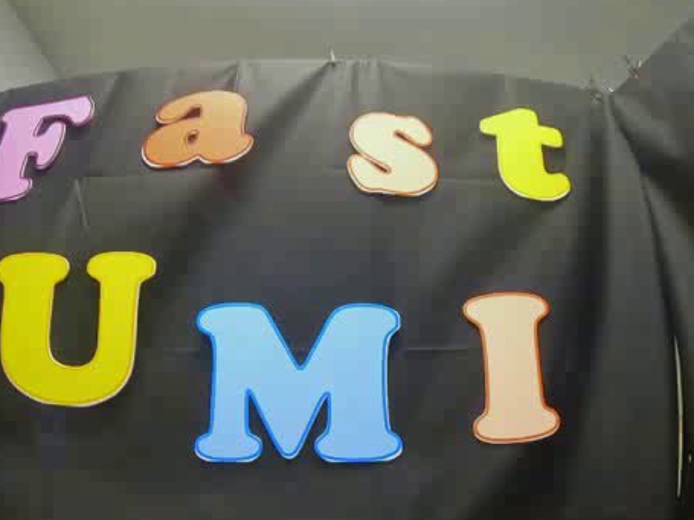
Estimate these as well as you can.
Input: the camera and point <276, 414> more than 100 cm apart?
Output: no
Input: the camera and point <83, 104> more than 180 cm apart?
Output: no
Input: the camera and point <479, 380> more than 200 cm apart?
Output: no
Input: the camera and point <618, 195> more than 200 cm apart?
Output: no
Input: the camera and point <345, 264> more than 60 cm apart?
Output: yes
